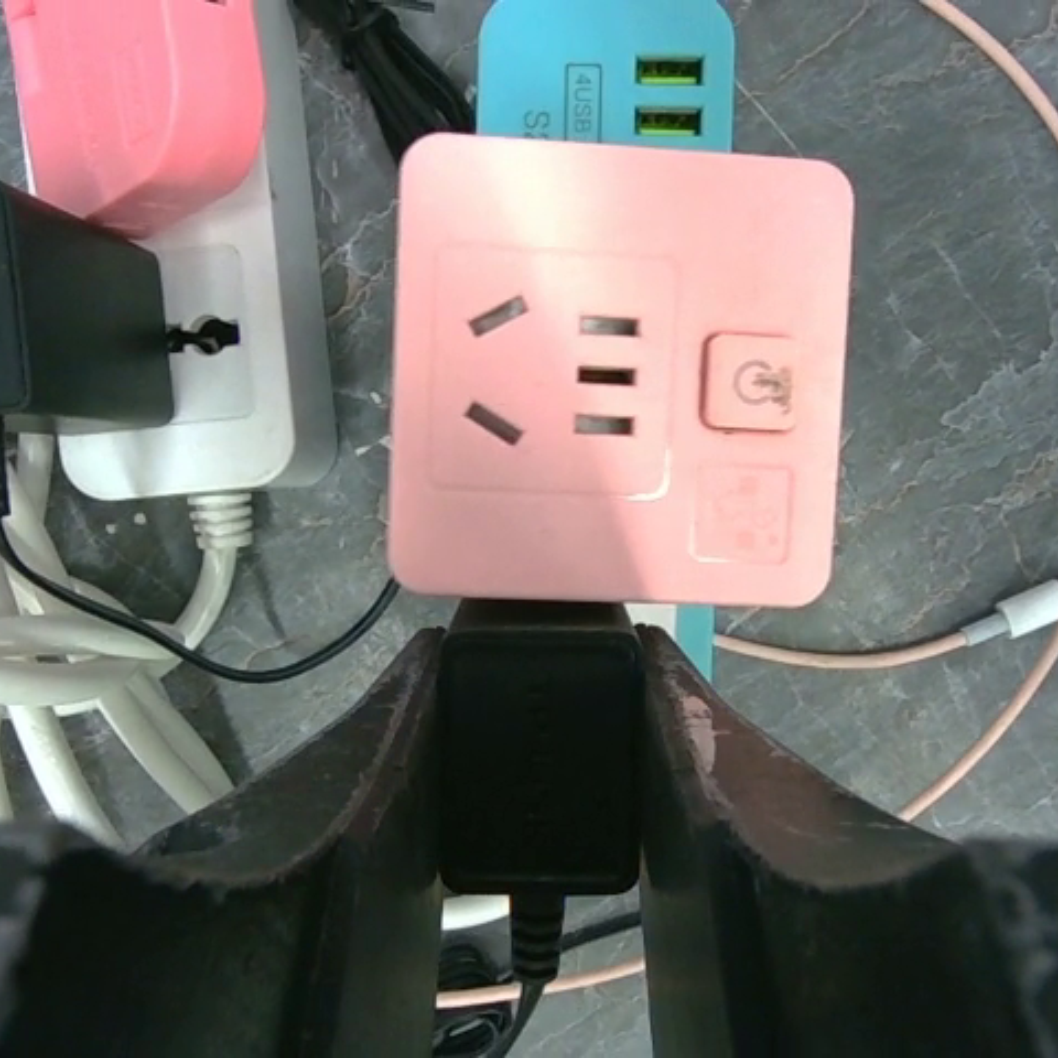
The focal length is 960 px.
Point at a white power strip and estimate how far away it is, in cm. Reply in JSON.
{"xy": [250, 435], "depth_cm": 18.8}
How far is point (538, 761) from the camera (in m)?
0.120
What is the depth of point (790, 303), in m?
0.123
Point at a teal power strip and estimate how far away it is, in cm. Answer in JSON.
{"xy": [607, 71], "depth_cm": 17.9}
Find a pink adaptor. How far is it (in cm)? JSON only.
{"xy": [627, 274], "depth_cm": 12.1}
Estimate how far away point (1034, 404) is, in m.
0.213
